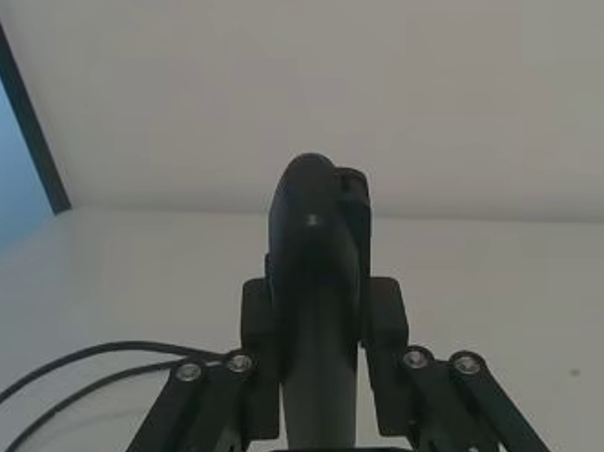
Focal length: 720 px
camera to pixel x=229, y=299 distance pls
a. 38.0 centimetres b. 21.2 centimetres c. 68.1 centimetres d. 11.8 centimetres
c

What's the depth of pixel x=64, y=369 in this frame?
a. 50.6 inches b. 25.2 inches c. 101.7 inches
b

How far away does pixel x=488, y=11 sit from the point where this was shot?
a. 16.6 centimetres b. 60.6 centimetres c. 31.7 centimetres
b

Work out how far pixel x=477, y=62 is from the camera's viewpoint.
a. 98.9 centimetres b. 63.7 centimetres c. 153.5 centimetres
b

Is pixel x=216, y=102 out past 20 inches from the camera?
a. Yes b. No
a

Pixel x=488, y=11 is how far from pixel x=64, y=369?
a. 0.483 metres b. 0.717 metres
a

